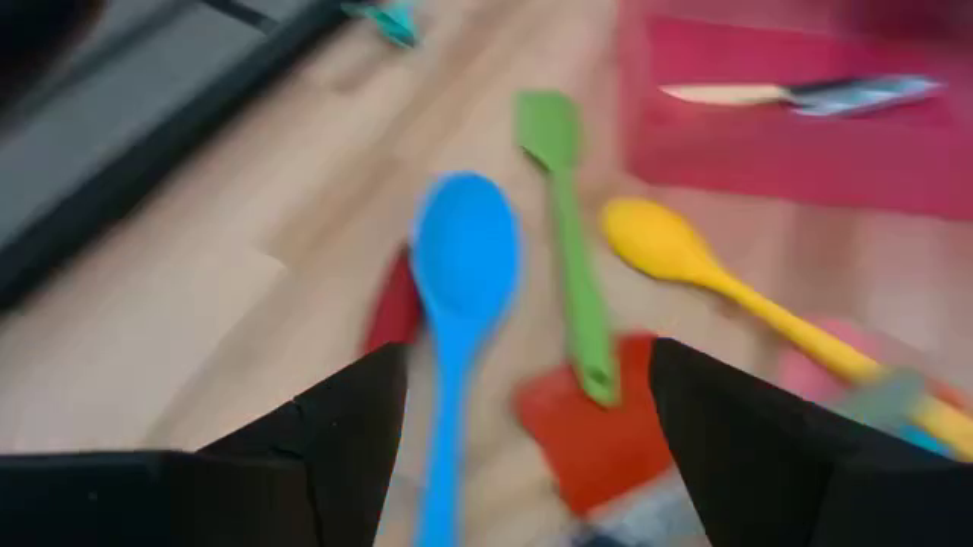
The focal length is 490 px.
- end effector approach offset of the yellow spoon at (669, 251): 157 mm
- camera range to the green spatula at (561, 228): 270 mm
- the green spatula at (561, 228) sideways distance from gripper: right by 29 mm
- gap fingertips the blue spoon at (459, 259): 143 mm
- left/right shift for the yellow spoon at (669, 251): right by 86 mm
